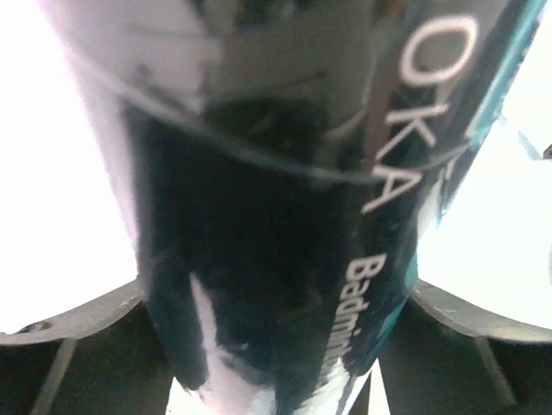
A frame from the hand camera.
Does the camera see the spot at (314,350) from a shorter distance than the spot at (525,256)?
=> yep
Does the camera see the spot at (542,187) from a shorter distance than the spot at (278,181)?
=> nope
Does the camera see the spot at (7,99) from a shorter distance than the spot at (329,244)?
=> nope
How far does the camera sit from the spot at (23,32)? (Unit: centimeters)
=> around 47.7 centimetres
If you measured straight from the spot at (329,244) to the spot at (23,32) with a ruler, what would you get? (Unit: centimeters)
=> around 58.4 centimetres
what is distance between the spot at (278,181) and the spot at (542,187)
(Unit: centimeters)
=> around 36.4 centimetres
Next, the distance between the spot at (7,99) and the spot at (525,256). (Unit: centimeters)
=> around 62.8 centimetres
